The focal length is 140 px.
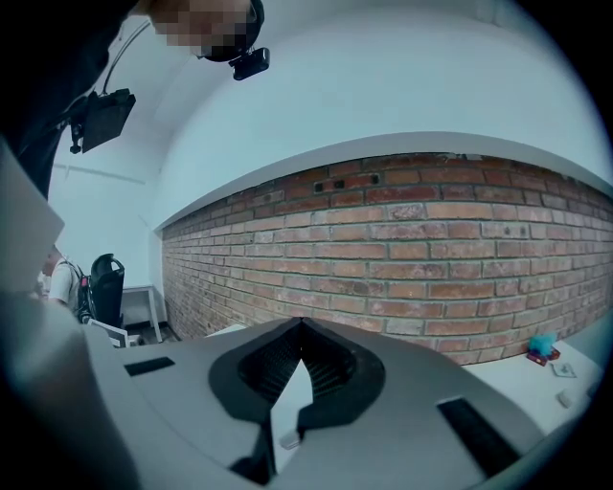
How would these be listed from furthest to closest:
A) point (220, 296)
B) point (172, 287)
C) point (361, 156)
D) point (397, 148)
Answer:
point (172, 287)
point (220, 296)
point (361, 156)
point (397, 148)

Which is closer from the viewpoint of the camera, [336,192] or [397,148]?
[397,148]

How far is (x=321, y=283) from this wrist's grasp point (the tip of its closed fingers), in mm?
391

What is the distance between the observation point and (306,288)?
51.1 cm

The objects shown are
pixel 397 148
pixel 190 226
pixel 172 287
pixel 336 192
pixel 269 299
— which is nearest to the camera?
pixel 397 148

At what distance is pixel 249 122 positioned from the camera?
1.664 feet

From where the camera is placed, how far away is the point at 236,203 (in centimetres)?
72.2

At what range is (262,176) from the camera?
1.683ft

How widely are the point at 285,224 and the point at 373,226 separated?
0.320 metres

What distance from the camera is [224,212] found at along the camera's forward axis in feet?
2.526

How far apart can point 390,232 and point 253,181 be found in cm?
53.8

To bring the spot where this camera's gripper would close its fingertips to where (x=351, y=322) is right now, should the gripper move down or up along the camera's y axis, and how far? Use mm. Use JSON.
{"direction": "down", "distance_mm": 189}

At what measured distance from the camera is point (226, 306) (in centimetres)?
74.0

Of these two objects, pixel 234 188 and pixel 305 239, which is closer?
pixel 305 239

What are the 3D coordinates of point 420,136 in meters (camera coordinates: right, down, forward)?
(0.289, -0.277, 0.244)

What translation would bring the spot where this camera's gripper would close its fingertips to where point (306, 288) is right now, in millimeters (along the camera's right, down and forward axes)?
(23, 90, 403)

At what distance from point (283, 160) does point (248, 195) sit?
339 millimetres

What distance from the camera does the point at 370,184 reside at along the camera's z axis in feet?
1.372

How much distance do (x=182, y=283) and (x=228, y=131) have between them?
1294mm

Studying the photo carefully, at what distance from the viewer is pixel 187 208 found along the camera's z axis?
804 mm

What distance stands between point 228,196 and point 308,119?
60.6 centimetres

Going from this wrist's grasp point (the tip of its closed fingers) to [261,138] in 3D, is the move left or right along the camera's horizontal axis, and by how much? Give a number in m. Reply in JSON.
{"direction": "left", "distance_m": 0.151}

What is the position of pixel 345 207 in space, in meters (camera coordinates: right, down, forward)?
(0.140, -0.137, 0.456)

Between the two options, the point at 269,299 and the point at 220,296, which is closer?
the point at 269,299

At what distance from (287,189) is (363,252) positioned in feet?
1.255

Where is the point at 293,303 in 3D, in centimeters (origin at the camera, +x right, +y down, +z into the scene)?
(-3.4, 21.1, 53.4)

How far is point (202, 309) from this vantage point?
893 mm
